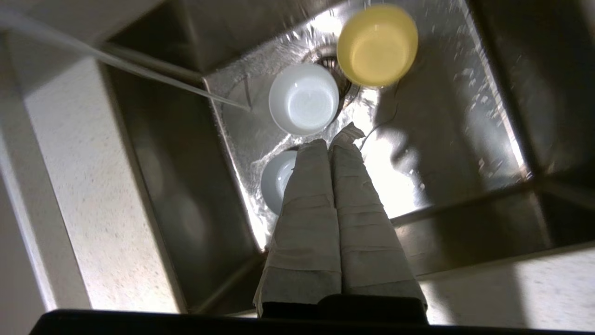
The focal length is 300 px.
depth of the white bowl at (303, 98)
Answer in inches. About 20.7 inches from the camera.
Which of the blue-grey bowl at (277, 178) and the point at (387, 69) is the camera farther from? The blue-grey bowl at (277, 178) is further away.
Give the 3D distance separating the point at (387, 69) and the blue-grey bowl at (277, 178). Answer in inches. 10.4 inches or so.
